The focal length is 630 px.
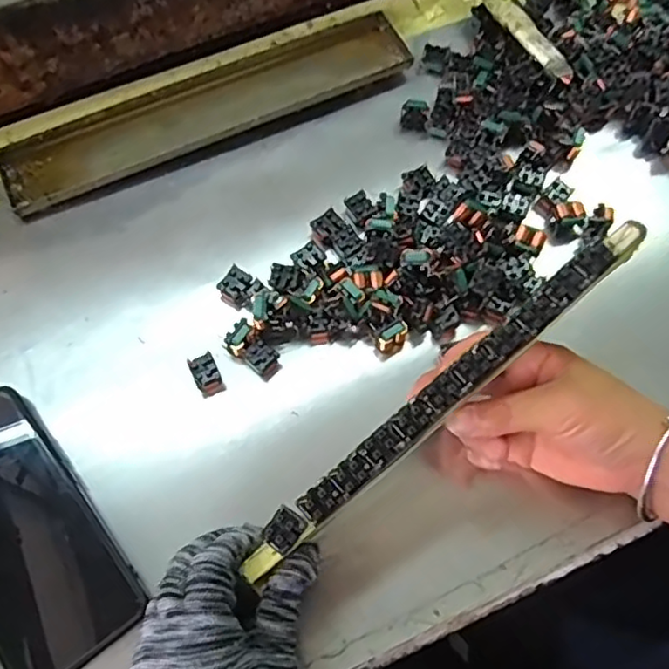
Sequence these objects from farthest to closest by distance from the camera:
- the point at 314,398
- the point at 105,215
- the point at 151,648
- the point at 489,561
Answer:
the point at 105,215, the point at 314,398, the point at 489,561, the point at 151,648

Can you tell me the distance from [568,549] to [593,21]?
1.276 feet

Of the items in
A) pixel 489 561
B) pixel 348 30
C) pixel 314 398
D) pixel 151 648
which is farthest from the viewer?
pixel 348 30

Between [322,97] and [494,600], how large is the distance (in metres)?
0.354

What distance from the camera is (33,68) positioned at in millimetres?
414

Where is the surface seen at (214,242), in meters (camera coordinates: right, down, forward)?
(-0.081, -0.061, 0.423)

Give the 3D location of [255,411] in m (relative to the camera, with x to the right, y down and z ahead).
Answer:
(-0.048, 0.047, 0.378)

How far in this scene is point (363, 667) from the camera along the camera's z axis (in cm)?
31.7

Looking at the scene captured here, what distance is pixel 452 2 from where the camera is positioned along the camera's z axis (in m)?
0.518

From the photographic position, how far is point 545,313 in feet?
0.999

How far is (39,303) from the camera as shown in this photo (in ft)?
1.325

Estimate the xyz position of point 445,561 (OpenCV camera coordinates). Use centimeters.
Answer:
(6.2, 12.8, 34.4)

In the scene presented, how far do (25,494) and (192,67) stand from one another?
0.317m

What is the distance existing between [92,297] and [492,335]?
0.842 ft

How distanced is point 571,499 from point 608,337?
0.146 meters

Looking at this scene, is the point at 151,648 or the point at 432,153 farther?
the point at 432,153

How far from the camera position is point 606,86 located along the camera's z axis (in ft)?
1.485

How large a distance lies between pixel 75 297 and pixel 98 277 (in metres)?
0.020

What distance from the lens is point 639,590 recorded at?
1.187 feet

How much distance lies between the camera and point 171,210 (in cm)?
43.3

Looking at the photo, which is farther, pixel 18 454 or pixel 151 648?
pixel 18 454

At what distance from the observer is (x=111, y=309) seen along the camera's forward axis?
40.5 centimetres

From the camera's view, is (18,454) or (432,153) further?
(432,153)
